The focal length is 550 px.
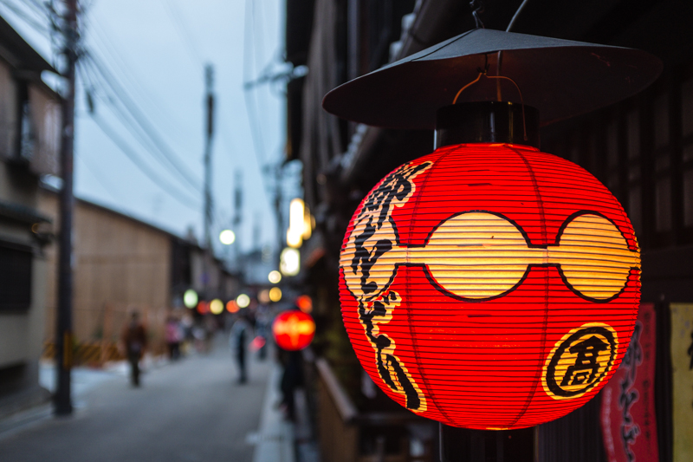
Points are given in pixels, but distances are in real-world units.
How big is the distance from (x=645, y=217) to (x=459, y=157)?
1.47 metres

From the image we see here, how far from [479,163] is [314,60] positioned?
1327cm

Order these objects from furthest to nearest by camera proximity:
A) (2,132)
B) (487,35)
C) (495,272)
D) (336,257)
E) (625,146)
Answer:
(2,132) > (336,257) > (625,146) > (487,35) > (495,272)

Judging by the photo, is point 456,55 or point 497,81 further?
point 497,81

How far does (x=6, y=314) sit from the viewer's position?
40.2 feet

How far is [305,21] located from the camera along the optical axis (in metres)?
17.2

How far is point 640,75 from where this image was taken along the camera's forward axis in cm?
227

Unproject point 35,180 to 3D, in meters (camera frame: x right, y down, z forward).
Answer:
(-7.99, -1.29, 14.10)

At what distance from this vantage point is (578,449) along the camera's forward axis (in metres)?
3.23

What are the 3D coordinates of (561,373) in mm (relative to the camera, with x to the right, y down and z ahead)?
(713, 470, 1815)

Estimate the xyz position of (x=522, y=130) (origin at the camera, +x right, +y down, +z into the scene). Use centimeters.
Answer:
(72, -41, 224)

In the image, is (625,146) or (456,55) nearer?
(456,55)

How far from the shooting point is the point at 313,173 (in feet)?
46.6

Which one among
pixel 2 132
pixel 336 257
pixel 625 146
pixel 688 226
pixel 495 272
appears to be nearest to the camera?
pixel 495 272

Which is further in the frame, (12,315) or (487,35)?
(12,315)

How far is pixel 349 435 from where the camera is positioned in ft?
18.6

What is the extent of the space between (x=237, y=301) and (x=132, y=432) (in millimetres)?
41469

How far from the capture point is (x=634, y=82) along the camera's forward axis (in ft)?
7.67

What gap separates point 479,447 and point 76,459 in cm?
898

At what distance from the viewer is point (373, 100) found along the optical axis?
8.81 ft

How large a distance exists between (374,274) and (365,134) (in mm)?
3853

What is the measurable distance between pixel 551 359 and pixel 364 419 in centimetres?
435

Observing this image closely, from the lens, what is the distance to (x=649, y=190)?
9.31ft
